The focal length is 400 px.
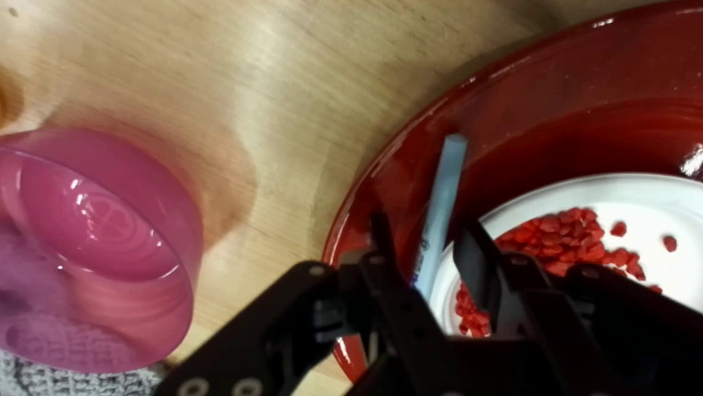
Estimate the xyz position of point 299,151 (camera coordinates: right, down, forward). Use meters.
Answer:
(-0.023, -0.020, 0.177)

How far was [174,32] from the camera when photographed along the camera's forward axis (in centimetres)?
15.5

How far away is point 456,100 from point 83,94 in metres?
0.152

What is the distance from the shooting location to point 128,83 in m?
0.166

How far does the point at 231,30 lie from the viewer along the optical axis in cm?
15.3

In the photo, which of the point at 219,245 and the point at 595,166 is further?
the point at 219,245

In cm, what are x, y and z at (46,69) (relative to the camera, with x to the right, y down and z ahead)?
(-12.5, -5.3, 16.5)

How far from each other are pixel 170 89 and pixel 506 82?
13.1cm

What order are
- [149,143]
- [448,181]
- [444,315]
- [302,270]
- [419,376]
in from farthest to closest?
1. [444,315]
2. [149,143]
3. [448,181]
4. [302,270]
5. [419,376]

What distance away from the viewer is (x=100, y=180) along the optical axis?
0.485 feet

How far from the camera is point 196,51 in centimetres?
15.8

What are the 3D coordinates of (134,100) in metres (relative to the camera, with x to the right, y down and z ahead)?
(-0.092, -0.041, 0.170)

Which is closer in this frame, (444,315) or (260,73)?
(260,73)

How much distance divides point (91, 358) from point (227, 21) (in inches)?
6.64

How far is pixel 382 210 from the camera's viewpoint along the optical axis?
16.4cm

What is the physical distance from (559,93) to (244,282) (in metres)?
0.173

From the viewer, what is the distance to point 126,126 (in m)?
0.176

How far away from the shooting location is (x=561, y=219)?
0.176m

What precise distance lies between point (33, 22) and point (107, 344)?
147 millimetres

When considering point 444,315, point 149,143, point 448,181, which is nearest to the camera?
point 448,181

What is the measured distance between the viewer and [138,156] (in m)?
0.173

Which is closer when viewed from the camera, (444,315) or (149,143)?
(149,143)
